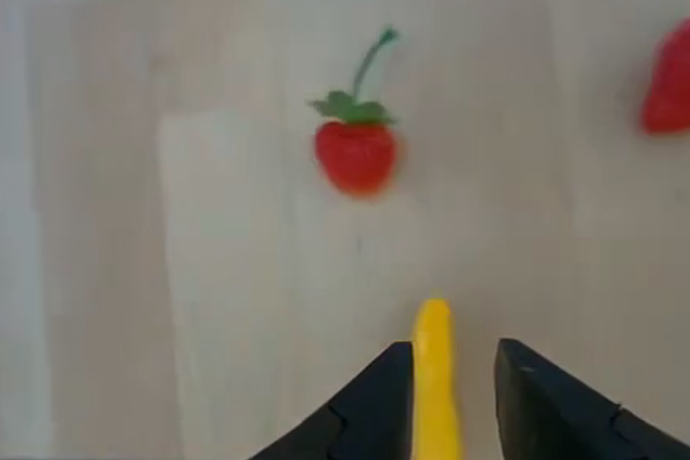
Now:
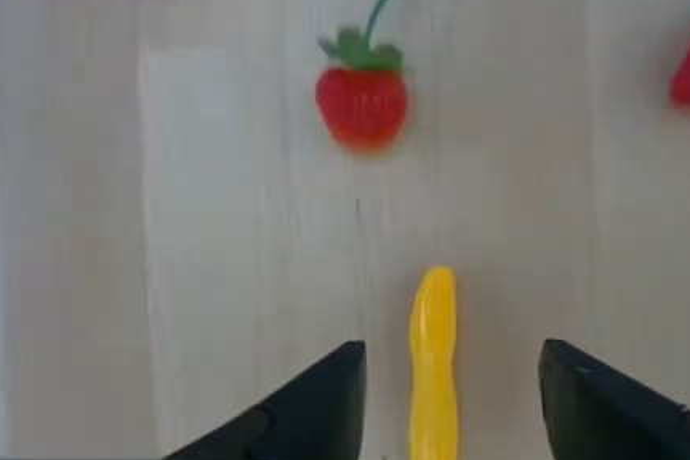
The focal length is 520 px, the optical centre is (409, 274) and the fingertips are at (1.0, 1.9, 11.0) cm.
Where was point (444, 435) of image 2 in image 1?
[447, 454]
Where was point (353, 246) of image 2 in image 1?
[356, 281]
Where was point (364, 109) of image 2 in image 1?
[356, 159]
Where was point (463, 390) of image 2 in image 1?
[464, 411]
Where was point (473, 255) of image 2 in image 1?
[467, 281]
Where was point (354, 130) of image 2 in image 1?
[349, 178]
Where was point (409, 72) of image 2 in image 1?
[393, 122]
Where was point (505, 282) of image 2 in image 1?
[497, 306]
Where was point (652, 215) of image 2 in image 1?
[633, 236]
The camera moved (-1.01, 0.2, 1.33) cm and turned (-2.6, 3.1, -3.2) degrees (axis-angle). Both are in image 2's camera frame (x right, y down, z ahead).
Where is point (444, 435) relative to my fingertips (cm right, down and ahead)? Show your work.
Same point in image 1: (447, 454)
Lens distortion: small
Corrected for the turn = (447, 454) rotated by (2.6, -3.1, 3.2) degrees = (409, 429)
Shift in x = 409 - 444 = -35 px
Pixels from centre = 409 - 409 = 0 px
Depth = (focal length · move right - pixels from centre · move ahead) / shift = (520 · (-1.01) - 0 · 1.33) / (-35) = (-525.2 - 0) / (-35) = -525.2 / (-35) = 15.0 cm
Right of the camera = (x - centre x) · depth / focal length = (444 - 409) · 15.0 / 520 = 1.0 cm
Down from the camera = (y - centre y) · depth / focal length = (435 - 274) · 15.0 / 520 = 4.6 cm
Offset = (right, down, depth) - fingertips = (1.0, 4.6, 15.0) - (1.0, 1.9, 11.0) = (0.0, 2.7, 4.0) cm
Between the fingers? no
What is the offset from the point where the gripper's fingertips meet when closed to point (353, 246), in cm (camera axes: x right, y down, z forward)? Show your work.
Same point in image 1: (356, 281)
Lens distortion: small
Corrected for the turn = (356, 281) rotated by (2.6, -3.1, 3.2) degrees = (328, 254)
Shift in x = 328 - 353 = -25 px
Pixels from centre = 328 - 409 = -81 px
Depth = (focal length · move right - pixels from centre · move ahead) / shift = (520 · (-1.01) - (-81) · 1.33) / (-25) = (-525.2 - (-107.73)) / (-25) = -417.47 / (-25) = 16.7 cm
Right of the camera = (x - centre x) · depth / focal length = (353 - 409) · 16.7 / 520 = -1.8 cm
Down from the camera = (y - centre y) · depth / focal length = (246 - 274) · 16.7 / 520 = -0.9 cm
Offset = (right, down, depth) - fingertips = (-1.8, -0.9, 16.7) - (1.0, 1.9, 11.0) = (-2.8, -2.8, 5.7) cm
Between the fingers? no
